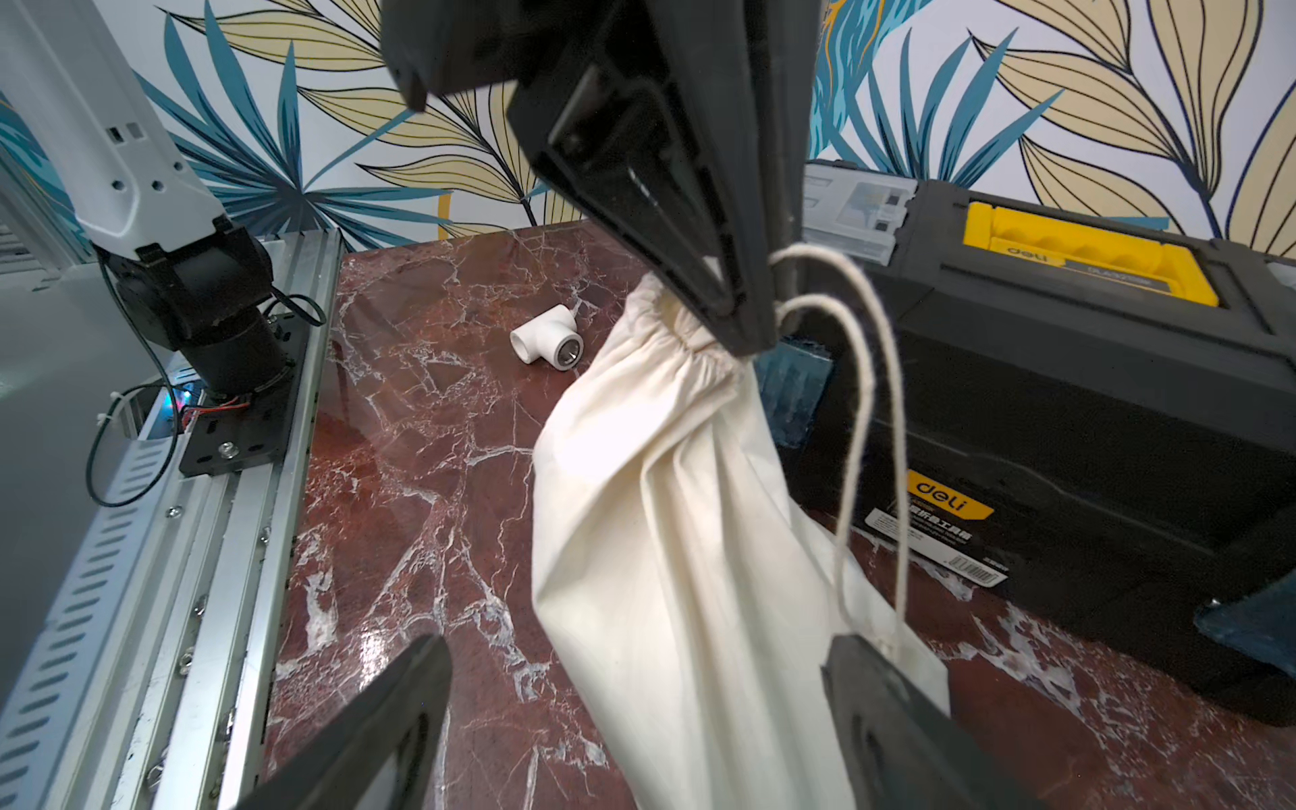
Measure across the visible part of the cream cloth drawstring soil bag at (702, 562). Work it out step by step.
Real size ≈ 8.9 cm
Edges: (548, 635), (805, 515)
Size in pixels = √((805 − 548)² + (635 − 515)²) = 284 px
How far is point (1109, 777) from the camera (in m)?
0.250
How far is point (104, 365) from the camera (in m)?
0.441
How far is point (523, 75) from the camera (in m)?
0.114
